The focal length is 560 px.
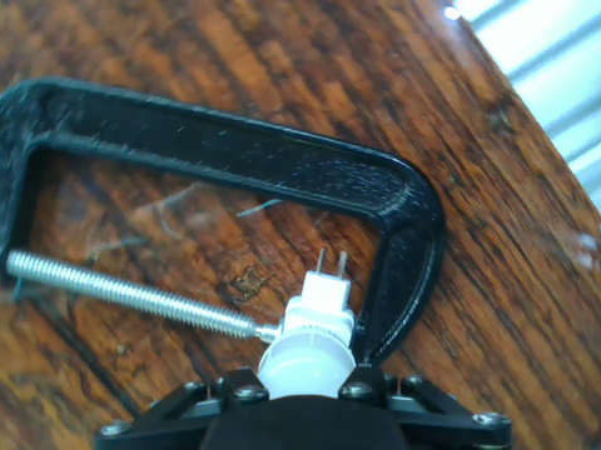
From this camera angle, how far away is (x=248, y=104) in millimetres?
358

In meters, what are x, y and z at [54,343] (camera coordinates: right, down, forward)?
(-0.162, 0.078, 0.380)

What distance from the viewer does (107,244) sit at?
1.221 feet

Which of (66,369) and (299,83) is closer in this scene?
(299,83)

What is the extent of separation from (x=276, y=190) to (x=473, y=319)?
0.490 ft

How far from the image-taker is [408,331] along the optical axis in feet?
1.125

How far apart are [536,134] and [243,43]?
0.626 feet

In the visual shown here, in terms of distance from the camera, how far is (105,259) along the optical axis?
37.3cm

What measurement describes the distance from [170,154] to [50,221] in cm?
9.4

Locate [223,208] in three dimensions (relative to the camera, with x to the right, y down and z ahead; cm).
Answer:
(-4.9, -1.1, 36.5)

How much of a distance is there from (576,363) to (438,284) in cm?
10.0

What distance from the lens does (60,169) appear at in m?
0.370

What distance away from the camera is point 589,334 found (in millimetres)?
353

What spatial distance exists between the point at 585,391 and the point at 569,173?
0.456 ft

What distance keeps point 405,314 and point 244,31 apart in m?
0.202

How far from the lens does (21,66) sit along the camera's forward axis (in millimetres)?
368

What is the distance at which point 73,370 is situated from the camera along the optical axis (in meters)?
0.380

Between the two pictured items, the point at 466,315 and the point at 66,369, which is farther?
the point at 66,369

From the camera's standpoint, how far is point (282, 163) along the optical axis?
1.139ft

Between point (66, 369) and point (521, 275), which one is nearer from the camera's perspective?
point (521, 275)

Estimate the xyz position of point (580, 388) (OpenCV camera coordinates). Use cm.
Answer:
(17.7, 10.3, 35.6)
